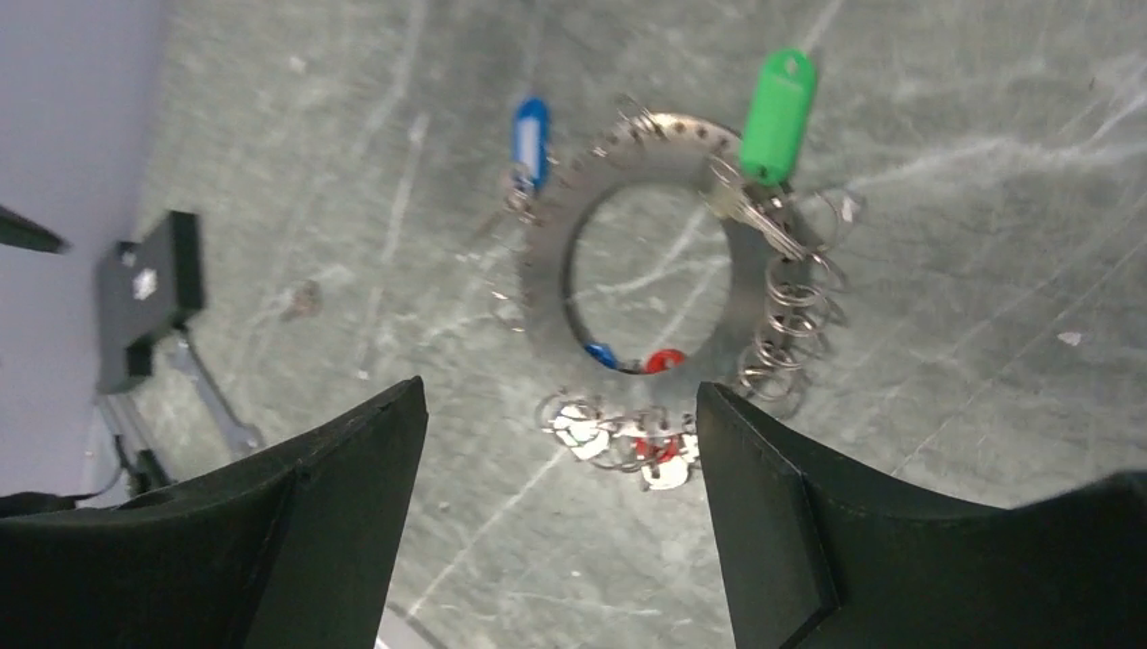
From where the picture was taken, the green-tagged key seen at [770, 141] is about 218 millimeters away.
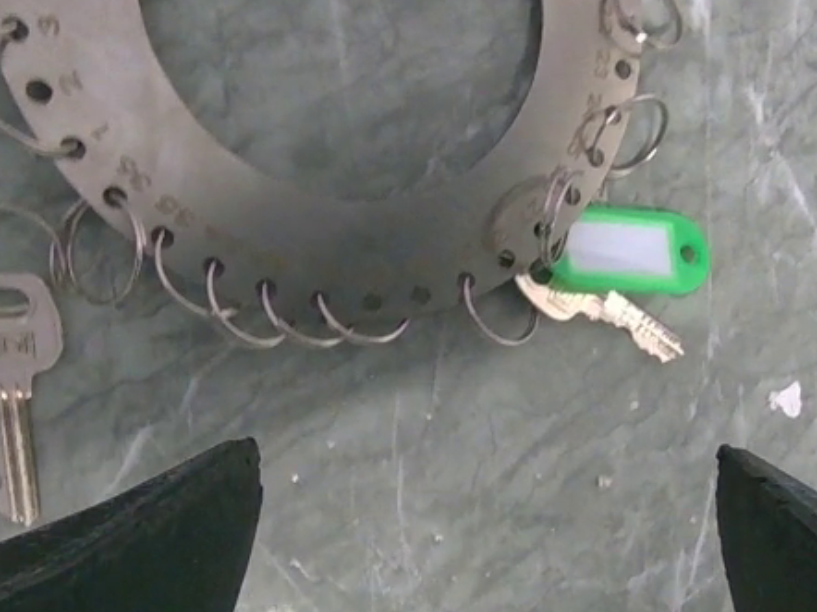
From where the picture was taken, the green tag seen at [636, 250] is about 205 millimeters away.
